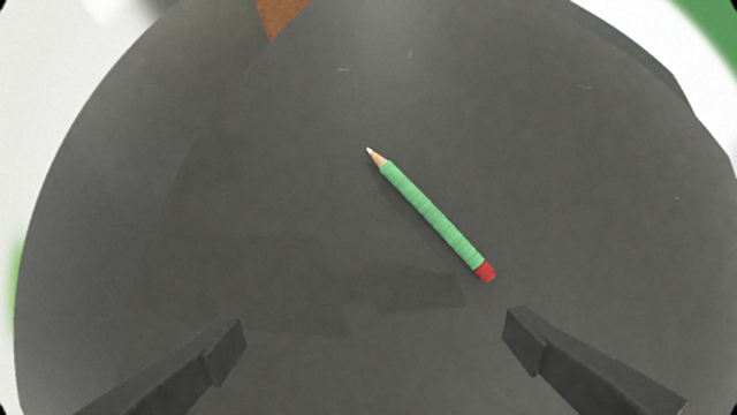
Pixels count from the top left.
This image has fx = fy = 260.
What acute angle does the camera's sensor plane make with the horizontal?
21 degrees
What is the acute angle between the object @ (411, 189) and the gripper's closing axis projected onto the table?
52 degrees
